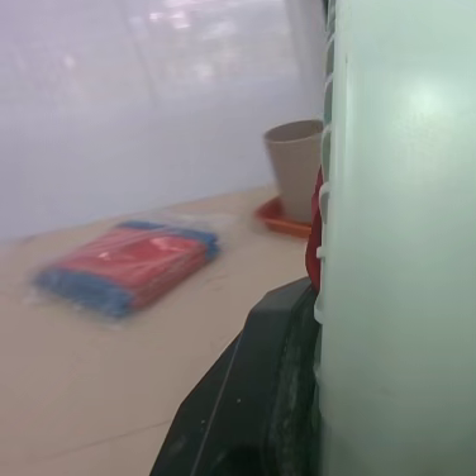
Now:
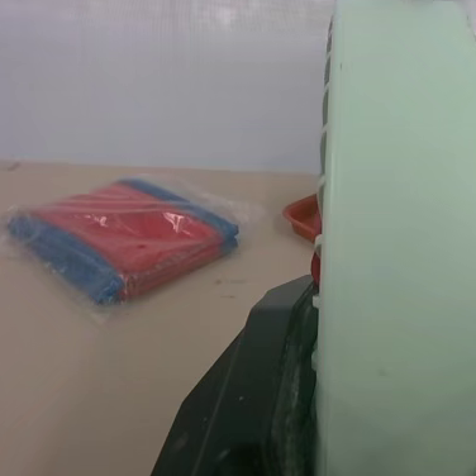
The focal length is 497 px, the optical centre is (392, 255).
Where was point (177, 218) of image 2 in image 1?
[162, 240]
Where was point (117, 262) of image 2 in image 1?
[121, 282]
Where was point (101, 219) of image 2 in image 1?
[104, 254]
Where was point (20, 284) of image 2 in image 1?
[52, 320]
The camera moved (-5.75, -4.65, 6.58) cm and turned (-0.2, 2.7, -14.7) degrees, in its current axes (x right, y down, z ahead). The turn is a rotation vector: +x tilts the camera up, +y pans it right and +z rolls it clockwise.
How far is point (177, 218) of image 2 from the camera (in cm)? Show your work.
Match in image 1: (162, 240)
Lens distortion: small
Corrected for the turn = (162, 240) rotated by (0.2, -2.7, 14.7) degrees = (145, 176)
Shift in y = 176 - 218 = -42 px
Pixels from centre = 176 - 255 = -79 px
Depth = (focal length · move down - pixels from centre · move ahead) / shift = (497 · (-4.65) - (-79) · 6.58) / (-42) = (-2311.05 - (-519.82)) / (-42) = -1791.23 / (-42) = 42.6 cm
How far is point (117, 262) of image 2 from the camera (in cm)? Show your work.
Match in image 1: (121, 282)
Lens distortion: small
Corrected for the turn = (121, 282) rotated by (0.2, -2.7, 14.7) degrees = (92, 206)
Shift in y = 206 - 262 = -56 px
Pixels from centre = 206 - 255 = -49 px
Depth = (focal length · move down - pixels from centre · move ahead) / shift = (497 · (-4.65) - (-49) · 6.58) / (-56) = (-2311.05 - (-322.42)) / (-56) = -1988.63 / (-56) = 35.5 cm
